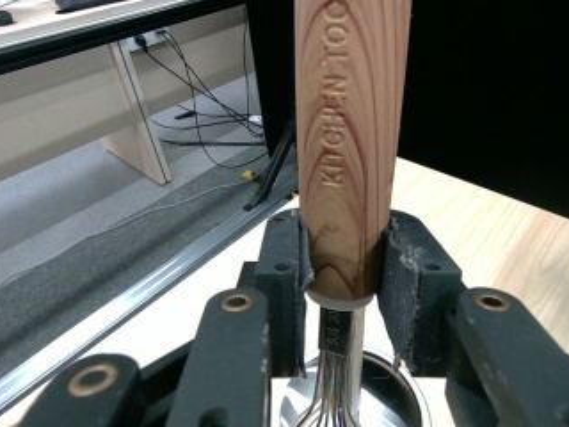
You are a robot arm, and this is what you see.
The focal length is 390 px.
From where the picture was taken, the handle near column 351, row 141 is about 8 cm away.
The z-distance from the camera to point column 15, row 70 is 84 cm.
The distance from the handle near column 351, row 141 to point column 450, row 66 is 99 cm.
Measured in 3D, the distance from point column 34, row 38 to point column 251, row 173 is 105 cm.
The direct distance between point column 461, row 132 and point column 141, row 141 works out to 130 cm.
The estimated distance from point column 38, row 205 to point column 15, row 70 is 109 cm.
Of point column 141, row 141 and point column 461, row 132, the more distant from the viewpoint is point column 141, row 141.
